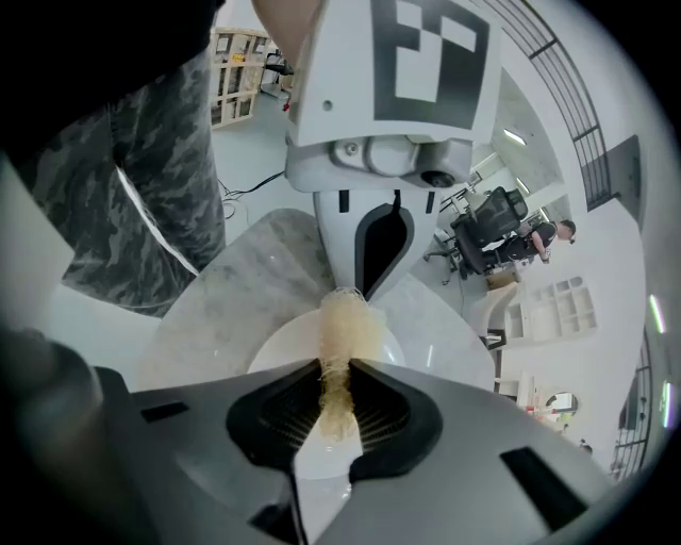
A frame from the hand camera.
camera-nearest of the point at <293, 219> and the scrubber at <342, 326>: The scrubber at <342, 326>
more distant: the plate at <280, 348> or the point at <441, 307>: The point at <441, 307>
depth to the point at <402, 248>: 125 millimetres
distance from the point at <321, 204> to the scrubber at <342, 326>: 83 millimetres
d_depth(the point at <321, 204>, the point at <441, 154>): 37 millimetres
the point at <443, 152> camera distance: 64 millimetres
